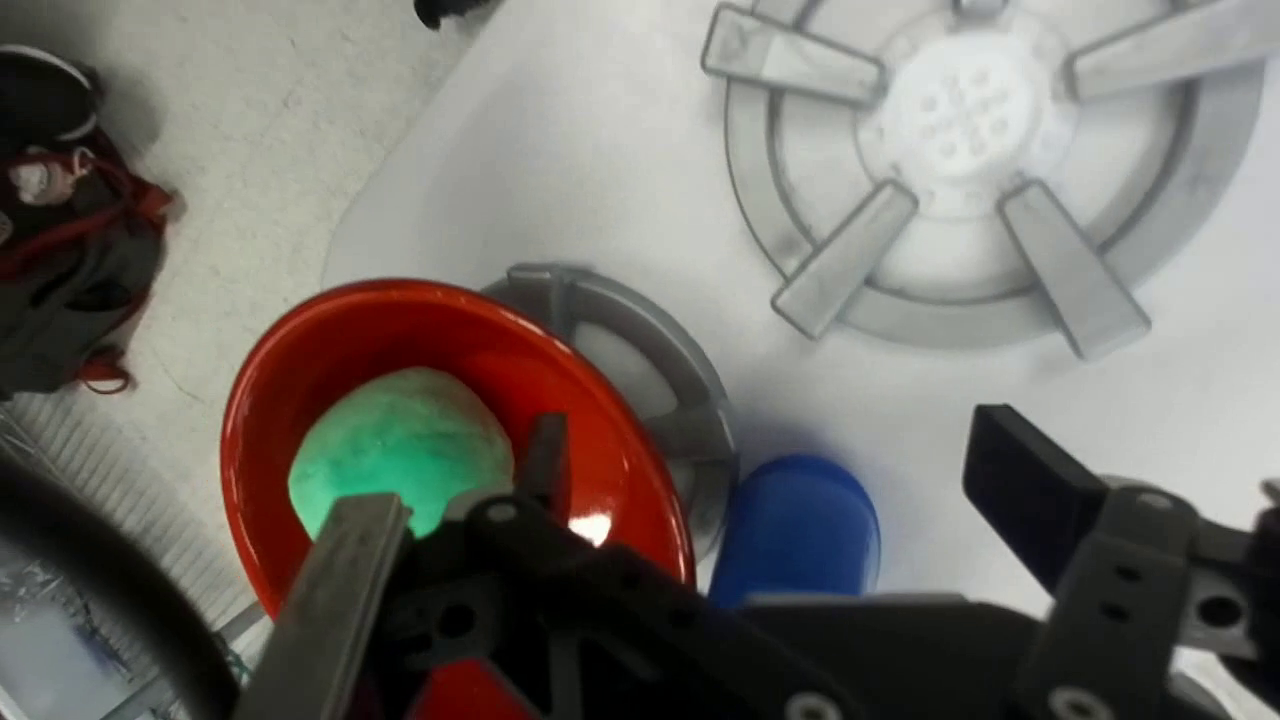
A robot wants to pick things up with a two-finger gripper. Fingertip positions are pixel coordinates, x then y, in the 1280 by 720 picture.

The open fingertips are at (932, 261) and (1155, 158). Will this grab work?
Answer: Yes

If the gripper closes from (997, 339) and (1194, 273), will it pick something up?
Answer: Yes

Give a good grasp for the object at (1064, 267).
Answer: [[987, 291], [1142, 220]]

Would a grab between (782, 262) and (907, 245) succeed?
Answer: No

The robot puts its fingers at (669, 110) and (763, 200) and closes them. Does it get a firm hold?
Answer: No

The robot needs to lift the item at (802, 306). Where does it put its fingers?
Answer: [[793, 209], [897, 292]]

